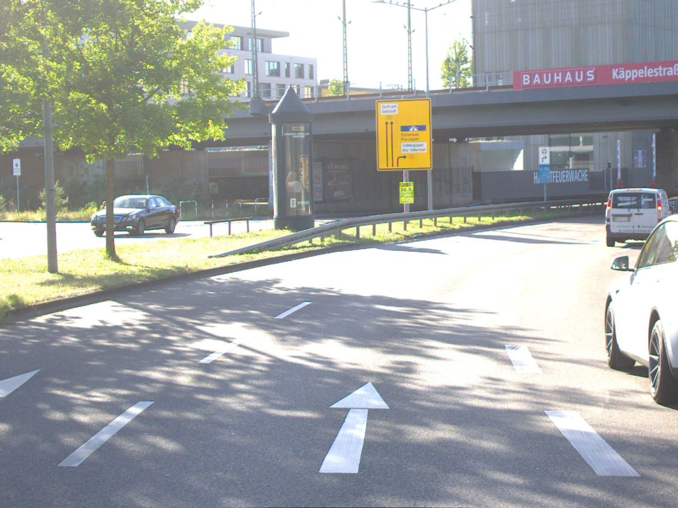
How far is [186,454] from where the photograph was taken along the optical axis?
31.3 feet

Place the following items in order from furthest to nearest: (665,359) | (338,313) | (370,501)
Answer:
(338,313) > (665,359) > (370,501)

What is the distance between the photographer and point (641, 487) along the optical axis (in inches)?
336

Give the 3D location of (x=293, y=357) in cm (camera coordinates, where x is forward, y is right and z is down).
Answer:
(1598, -50, 114)

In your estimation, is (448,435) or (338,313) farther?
(338,313)

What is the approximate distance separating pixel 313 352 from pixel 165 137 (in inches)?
658

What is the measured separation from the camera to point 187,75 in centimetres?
3252

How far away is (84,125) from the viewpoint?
3161 centimetres

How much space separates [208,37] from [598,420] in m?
24.4

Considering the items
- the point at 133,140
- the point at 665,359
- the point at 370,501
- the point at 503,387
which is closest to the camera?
the point at 370,501

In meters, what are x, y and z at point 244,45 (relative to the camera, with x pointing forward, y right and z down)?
(35.13, -2.29, -5.02)

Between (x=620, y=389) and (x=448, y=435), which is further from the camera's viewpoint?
(x=620, y=389)

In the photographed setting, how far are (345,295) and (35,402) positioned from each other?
14.3 meters

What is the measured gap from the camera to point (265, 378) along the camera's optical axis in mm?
14032

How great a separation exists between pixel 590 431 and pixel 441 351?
633 centimetres

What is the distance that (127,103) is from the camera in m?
31.9

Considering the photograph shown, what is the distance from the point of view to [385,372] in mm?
14710

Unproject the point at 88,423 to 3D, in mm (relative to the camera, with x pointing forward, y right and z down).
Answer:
(10820, -1864, 1254)

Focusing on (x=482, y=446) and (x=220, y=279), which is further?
(x=220, y=279)

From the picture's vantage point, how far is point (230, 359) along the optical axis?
51.0ft

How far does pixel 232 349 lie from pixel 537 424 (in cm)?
620

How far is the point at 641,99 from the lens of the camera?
7669cm

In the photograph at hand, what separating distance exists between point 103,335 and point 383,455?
8816 millimetres
